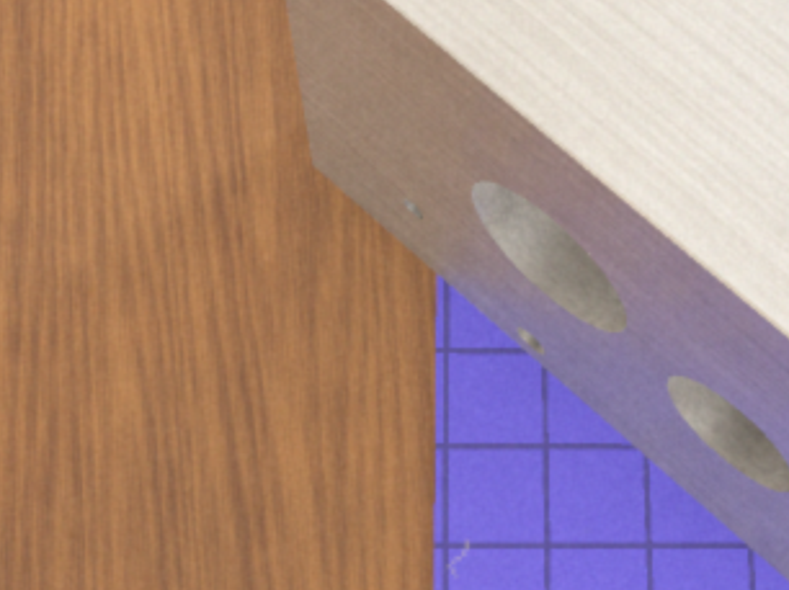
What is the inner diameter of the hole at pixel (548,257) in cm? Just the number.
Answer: 3.4
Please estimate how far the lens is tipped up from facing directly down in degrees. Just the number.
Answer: 19
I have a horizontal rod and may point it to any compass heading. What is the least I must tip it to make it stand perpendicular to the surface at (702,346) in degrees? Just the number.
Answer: 0
